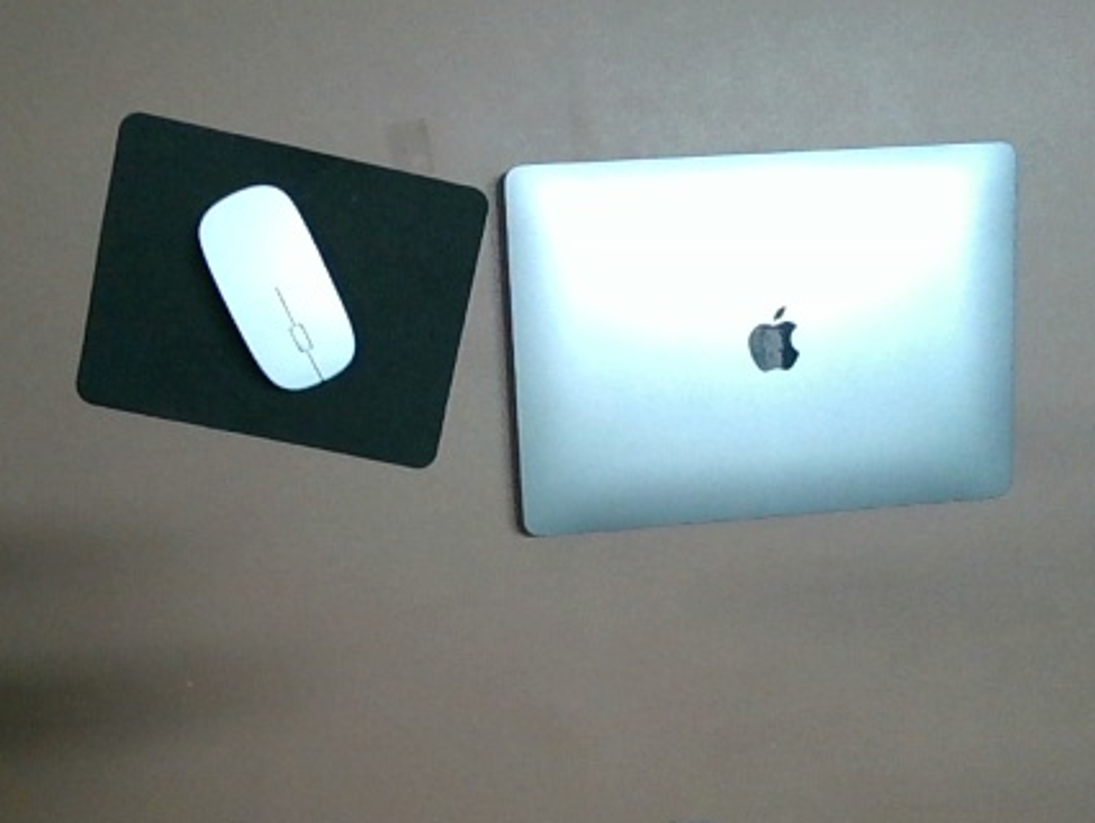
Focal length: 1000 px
If your gaze crosses the photo side to side and lands on the white mouse earlier than the silver laptop, which edge is it heading toward, right or left? Return JSON. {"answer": "right"}
If the robot grabbed the silver laptop when it meant to grab the white mouse, did it err to the right or left? Return JSON. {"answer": "right"}
